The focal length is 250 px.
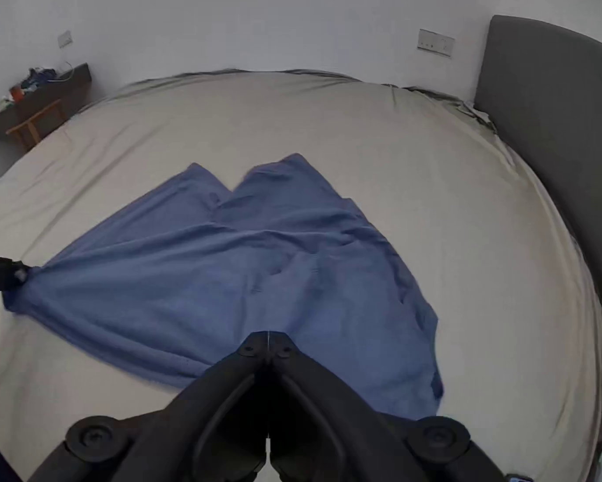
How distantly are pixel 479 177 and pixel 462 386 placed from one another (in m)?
0.48

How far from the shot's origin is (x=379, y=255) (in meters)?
0.33

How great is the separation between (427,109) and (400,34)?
0.40 meters

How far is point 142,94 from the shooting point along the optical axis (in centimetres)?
86.0

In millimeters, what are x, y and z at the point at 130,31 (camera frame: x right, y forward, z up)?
(-885, 807, 1158)

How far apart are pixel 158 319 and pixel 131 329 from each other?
0.121ft

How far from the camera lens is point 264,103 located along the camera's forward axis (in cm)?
69.8

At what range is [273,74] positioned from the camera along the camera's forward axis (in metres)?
0.98

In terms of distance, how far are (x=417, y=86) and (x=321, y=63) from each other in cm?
47.0

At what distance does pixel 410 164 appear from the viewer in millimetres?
502

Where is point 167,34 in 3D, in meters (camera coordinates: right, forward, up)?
(-0.645, 0.854, 1.068)

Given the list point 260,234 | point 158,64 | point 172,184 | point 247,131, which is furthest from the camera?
point 158,64

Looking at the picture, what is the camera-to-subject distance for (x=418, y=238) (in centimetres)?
36.2

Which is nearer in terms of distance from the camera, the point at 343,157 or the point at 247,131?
the point at 343,157

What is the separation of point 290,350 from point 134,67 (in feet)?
5.48

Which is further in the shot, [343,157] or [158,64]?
[158,64]

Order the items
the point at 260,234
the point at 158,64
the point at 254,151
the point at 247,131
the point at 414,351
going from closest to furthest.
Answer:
the point at 414,351 < the point at 260,234 < the point at 254,151 < the point at 247,131 < the point at 158,64

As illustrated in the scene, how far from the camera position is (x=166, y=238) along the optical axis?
1.062 ft

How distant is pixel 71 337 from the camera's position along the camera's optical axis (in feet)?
0.70

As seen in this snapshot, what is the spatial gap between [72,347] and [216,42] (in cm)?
131.4

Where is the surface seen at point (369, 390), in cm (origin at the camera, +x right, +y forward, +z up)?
(7.2, 21.8, -14.8)

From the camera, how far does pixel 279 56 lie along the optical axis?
0.96m

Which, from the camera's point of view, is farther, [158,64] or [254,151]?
[158,64]
